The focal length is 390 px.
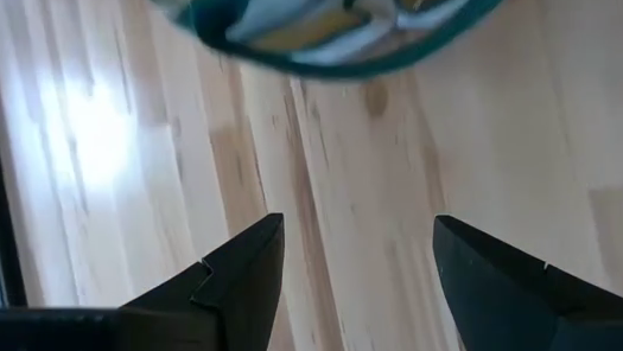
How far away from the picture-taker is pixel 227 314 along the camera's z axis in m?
0.07

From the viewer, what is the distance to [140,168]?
0.38 metres

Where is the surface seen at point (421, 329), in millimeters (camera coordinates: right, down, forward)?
(79, 110, 274)

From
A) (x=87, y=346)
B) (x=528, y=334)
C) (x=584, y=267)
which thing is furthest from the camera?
(x=584, y=267)

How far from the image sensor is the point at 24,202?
46.2 cm

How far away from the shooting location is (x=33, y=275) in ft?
1.53

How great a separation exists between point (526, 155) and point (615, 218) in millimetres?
61

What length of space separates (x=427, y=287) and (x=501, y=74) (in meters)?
0.15

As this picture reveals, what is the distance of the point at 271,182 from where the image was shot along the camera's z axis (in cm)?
31.9

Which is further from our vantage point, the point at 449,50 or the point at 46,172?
the point at 46,172

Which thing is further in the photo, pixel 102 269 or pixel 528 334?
pixel 102 269

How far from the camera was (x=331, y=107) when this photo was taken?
0.956 feet

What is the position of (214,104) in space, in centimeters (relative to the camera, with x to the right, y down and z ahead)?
(-8.5, -6.2, 33.7)

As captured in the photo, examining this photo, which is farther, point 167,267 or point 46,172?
point 46,172

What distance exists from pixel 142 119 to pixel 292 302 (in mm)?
223

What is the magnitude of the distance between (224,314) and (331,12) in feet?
0.47

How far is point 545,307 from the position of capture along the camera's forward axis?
0.06 meters

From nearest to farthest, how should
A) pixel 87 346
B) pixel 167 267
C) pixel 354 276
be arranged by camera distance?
pixel 87 346 → pixel 354 276 → pixel 167 267

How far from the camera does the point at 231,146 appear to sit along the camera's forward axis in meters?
0.33

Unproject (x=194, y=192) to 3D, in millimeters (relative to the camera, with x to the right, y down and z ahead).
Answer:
(-107, 16, 354)

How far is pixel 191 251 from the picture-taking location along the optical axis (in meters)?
0.36

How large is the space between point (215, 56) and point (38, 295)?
36.9cm

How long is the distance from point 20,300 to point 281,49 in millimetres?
497
